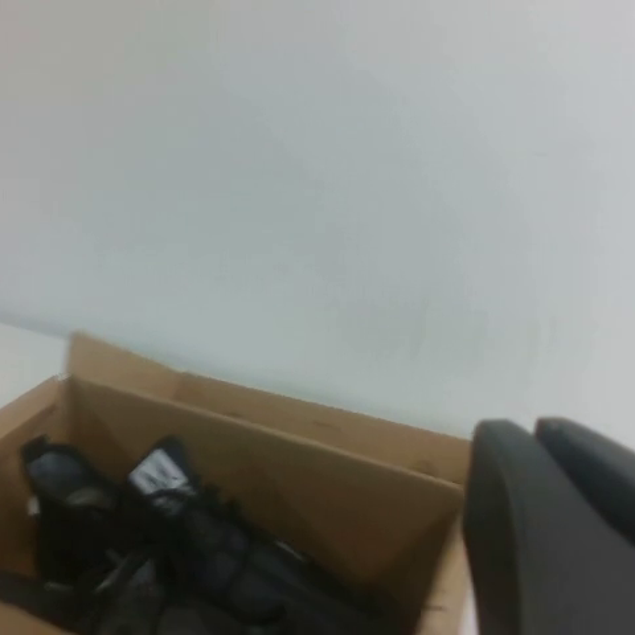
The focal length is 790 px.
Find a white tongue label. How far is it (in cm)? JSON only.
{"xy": [158, 472], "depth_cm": 50.5}
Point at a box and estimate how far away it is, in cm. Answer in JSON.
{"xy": [360, 490], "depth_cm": 53.5}
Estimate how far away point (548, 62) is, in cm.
62.9
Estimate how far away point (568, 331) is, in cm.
71.4
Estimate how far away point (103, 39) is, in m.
0.780
